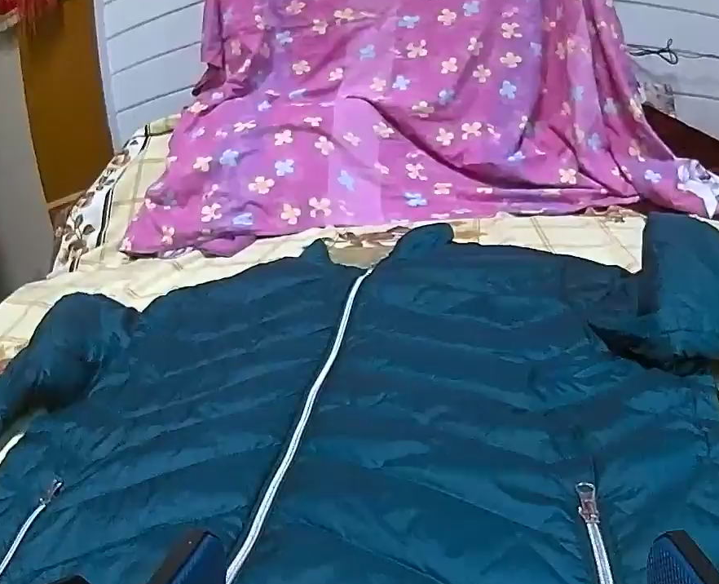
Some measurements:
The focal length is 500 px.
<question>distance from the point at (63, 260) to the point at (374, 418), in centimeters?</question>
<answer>Just about 102.8 centimeters.</answer>
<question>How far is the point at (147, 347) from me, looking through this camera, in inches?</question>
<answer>Roughly 18.5 inches from the viewpoint.</answer>
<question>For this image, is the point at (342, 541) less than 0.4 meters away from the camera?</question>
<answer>yes</answer>
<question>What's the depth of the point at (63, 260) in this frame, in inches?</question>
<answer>Looks like 40.8 inches.</answer>
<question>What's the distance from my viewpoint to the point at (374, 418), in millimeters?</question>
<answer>Looks like 307 millimeters.</answer>
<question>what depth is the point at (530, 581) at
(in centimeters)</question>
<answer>Maybe 17.5 centimeters.</answer>
